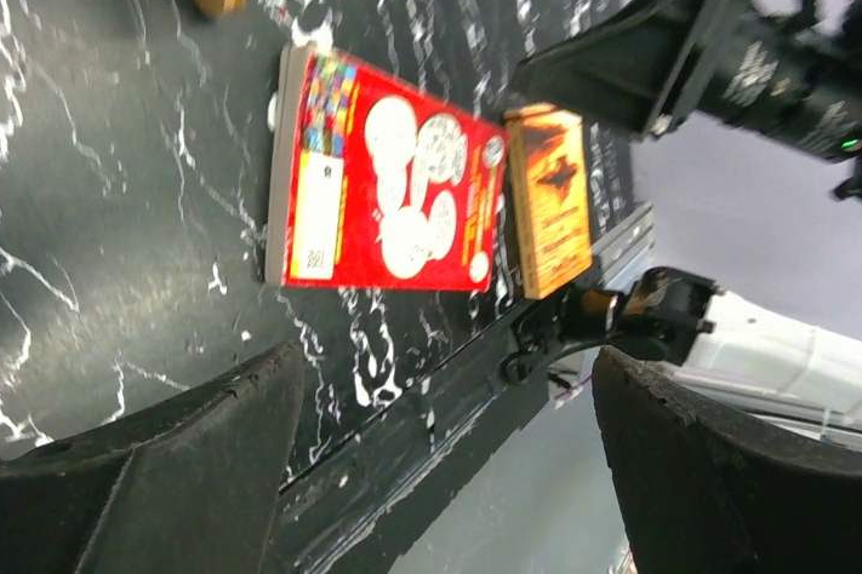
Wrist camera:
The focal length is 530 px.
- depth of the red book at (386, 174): 329 millimetres
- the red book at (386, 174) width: 128 millimetres
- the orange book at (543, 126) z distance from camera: 477 millimetres
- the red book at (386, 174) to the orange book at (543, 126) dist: 208 millimetres
